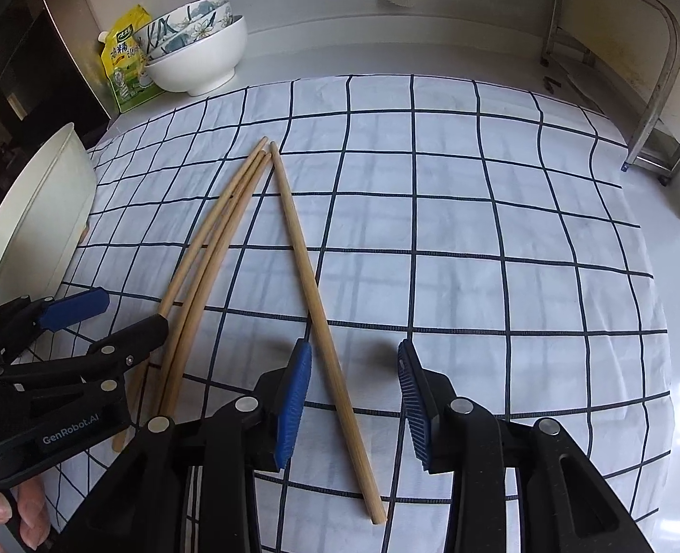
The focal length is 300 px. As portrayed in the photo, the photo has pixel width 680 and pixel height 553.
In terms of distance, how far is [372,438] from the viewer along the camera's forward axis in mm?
110

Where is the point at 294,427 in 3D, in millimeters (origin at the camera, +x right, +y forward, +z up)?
(-14, 80, -46)

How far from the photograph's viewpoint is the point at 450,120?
0.576 ft

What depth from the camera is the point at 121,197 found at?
0.21 meters

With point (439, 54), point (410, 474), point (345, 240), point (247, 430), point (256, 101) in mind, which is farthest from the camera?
point (439, 54)

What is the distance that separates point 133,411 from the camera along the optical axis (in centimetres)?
12.6

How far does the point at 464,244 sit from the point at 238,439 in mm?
132

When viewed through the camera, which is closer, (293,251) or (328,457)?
(328,457)

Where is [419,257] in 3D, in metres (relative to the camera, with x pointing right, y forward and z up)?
(0.039, 0.143, 0.009)

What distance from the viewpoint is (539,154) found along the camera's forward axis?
161 mm

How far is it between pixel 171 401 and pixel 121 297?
0.09 meters

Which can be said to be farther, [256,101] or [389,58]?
[389,58]

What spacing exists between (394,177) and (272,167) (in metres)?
0.08

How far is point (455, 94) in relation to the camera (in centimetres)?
16.6

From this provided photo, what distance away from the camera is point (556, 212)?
0.464ft

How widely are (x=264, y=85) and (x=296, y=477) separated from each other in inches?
10.72

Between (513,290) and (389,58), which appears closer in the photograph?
(513,290)

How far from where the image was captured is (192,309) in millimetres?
144

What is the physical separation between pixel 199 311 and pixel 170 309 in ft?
0.08

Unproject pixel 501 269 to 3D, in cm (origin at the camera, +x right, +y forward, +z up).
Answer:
(8.0, 13.2, 0.4)

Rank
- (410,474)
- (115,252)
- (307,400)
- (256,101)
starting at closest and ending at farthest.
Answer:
1. (410,474)
2. (307,400)
3. (115,252)
4. (256,101)

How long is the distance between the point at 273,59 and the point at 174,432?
0.40 m

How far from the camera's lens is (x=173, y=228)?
179 millimetres
